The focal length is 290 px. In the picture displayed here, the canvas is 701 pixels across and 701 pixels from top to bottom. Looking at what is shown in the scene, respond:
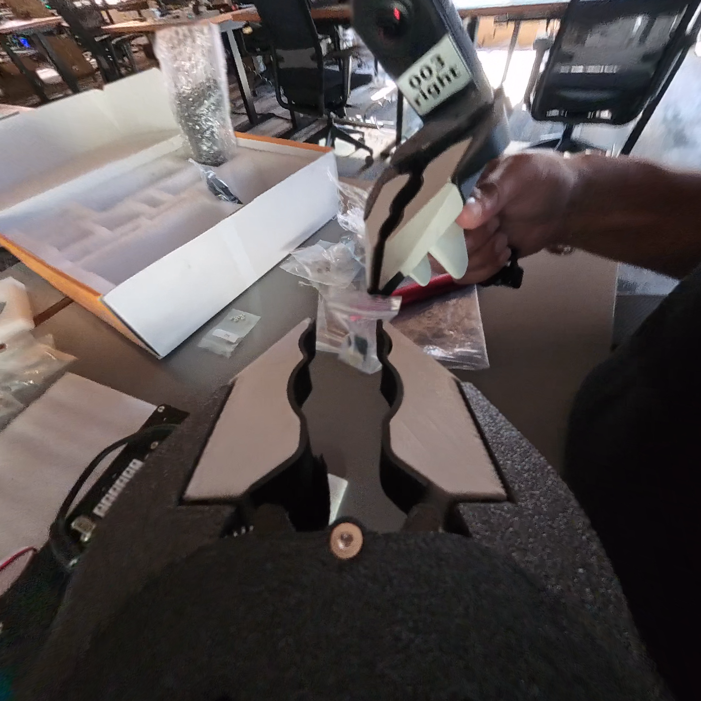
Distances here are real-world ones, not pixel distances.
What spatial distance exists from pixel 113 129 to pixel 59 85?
248.81 inches

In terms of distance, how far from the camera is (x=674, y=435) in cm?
15.4

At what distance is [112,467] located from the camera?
23.0cm

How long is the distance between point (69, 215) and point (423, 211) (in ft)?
1.521

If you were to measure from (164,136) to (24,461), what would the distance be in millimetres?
520

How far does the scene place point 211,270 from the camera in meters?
0.313

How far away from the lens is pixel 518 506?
2.40 inches

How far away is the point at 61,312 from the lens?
0.368m

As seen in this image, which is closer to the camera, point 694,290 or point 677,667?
point 677,667

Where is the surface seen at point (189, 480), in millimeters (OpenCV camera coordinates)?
(-36, 29, 65)

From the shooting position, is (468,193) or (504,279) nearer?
(468,193)

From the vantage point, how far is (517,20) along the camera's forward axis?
153.3 cm

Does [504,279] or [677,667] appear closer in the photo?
[677,667]

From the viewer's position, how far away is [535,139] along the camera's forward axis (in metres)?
2.209

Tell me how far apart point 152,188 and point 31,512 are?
0.392 metres

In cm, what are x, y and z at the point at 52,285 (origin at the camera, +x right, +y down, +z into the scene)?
(-41.0, -8.9, 40.5)

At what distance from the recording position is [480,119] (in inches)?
6.57

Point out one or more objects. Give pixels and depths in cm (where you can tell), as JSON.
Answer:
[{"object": "bubble-wrapped cylinder", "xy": [197, 95], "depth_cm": 41.6}, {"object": "silvery bag", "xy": [444, 333], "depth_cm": 29.7}, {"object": "open white box", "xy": [190, 273], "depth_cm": 29.4}, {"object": "grey table", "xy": [531, 341], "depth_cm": 28.5}, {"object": "small clear zip bag", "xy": [349, 333]}, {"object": "red cylinder", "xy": [425, 288]}]
